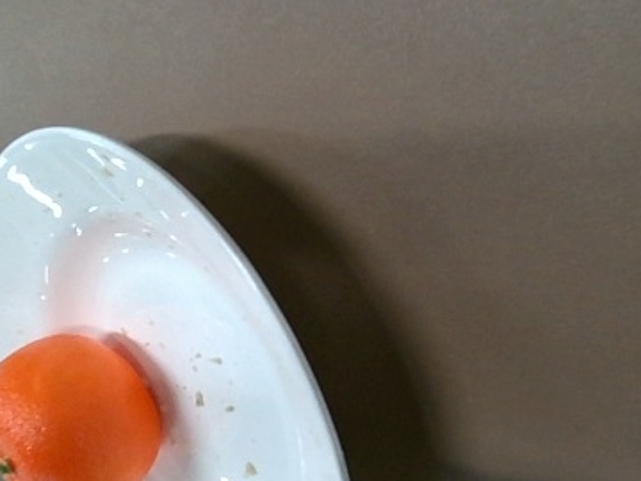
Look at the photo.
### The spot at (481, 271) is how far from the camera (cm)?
17.5 cm

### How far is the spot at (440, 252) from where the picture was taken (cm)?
18.2 cm

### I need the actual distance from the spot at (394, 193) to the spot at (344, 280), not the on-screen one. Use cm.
3.4 cm

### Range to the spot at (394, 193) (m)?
0.187 m

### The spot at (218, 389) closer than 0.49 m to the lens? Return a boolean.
True

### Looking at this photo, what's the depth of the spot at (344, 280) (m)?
0.206 m

